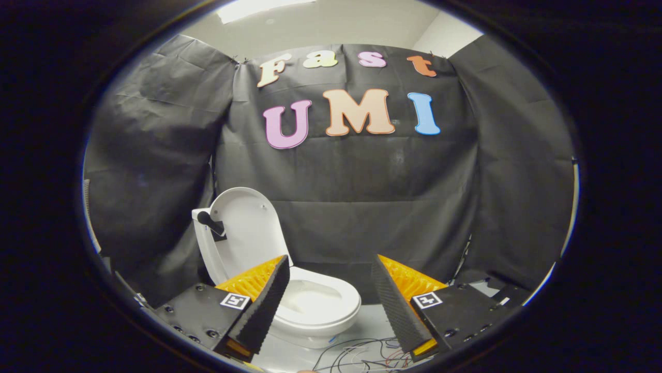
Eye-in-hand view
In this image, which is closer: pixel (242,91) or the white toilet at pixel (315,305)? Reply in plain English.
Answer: The white toilet at pixel (315,305) is closer to the camera.
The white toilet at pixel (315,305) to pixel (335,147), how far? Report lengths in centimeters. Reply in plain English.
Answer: About 74.5 cm.
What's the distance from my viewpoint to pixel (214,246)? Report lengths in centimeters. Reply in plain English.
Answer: Close to 38.4 cm.
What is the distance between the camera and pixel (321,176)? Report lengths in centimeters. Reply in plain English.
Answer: 81.5 cm or so.
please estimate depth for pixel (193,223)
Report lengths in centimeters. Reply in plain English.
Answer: That's 59.9 cm.
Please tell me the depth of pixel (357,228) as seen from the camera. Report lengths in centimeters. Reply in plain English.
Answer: Close to 80.7 cm.
